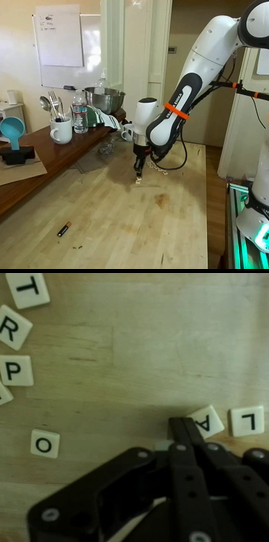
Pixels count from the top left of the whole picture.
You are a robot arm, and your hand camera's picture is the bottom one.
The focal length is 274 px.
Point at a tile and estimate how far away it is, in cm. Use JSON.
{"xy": [210, 422], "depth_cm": 17.1}
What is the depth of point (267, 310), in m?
0.145
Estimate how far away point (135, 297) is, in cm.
14.7
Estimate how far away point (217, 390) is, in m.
0.165
